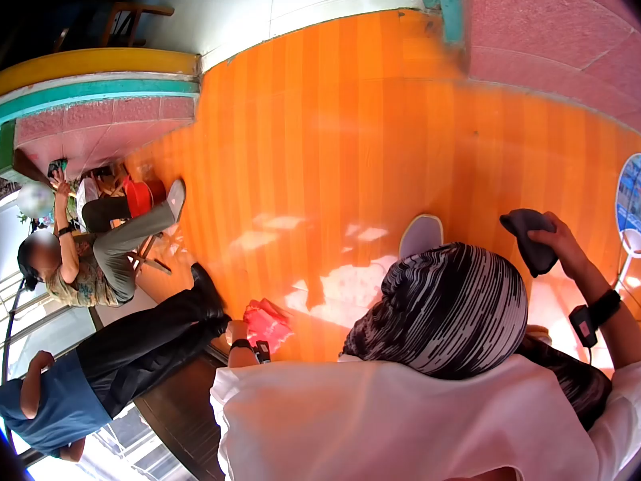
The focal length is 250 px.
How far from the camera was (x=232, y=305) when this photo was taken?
1056 mm

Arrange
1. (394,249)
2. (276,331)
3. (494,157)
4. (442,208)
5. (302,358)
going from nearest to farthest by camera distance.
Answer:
1. (494,157)
2. (442,208)
3. (394,249)
4. (276,331)
5. (302,358)

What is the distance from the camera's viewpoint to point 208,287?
1.05m

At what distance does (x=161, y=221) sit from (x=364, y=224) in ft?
2.95

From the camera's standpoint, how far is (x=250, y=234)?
2.722 feet

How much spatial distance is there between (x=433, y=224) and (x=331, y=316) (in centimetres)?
43.5

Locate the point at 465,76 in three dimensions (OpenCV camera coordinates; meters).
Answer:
(0.296, -0.345, 0.363)

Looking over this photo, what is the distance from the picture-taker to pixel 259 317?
683 mm

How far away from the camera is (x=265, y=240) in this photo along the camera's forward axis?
2.629ft

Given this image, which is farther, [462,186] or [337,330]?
[337,330]

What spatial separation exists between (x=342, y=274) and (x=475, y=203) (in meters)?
0.40

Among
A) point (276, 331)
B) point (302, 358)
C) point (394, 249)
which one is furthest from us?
point (302, 358)

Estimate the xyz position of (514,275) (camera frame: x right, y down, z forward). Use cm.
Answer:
(15.5, 2.8, 15.2)

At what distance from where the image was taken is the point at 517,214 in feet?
0.99

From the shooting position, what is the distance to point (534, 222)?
279 mm

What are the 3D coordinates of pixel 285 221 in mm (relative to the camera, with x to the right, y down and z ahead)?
(-104, -56, 733)

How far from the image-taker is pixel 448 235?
0.50 m

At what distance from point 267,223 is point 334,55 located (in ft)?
1.75

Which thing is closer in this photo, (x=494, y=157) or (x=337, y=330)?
(x=494, y=157)

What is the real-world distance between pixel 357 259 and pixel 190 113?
2.787 ft

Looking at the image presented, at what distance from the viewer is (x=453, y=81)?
1.246 feet

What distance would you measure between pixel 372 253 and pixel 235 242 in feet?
1.73
